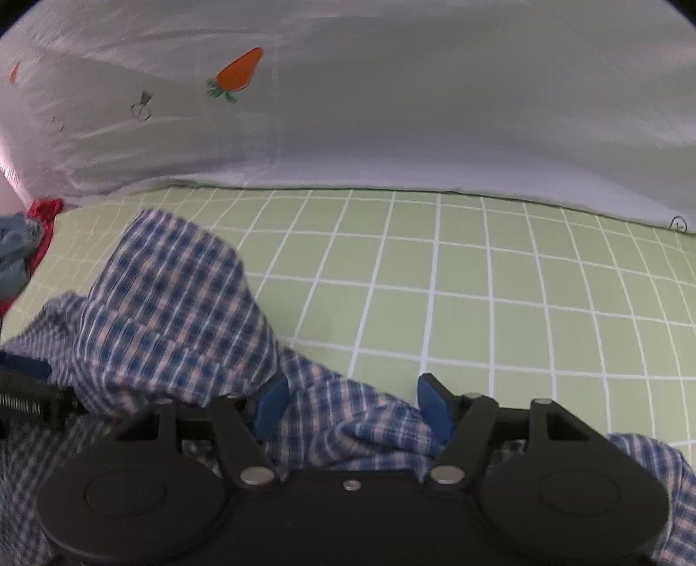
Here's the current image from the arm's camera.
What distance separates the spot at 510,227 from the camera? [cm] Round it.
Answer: Approx. 22 centimetres
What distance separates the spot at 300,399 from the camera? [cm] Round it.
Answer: Approx. 15 centimetres
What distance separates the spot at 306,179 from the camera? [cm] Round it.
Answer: Approx. 29 centimetres
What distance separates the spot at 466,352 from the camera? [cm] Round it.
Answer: Approx. 16 centimetres
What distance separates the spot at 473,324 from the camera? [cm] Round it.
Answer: Approx. 17 centimetres
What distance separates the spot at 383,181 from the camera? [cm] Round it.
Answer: Approx. 26 centimetres
